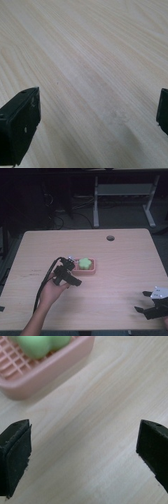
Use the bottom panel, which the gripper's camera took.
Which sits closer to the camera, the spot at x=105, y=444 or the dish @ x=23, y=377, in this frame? That's the dish @ x=23, y=377.
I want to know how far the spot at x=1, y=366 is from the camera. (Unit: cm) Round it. Estimated at 15 centimetres.
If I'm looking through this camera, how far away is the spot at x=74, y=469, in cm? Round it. The spot at x=74, y=469 sits about 16 centimetres away.
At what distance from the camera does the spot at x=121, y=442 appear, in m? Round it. 0.17 metres.
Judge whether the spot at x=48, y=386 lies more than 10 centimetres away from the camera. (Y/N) Y.
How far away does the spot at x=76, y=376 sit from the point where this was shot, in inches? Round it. That's 7 inches.
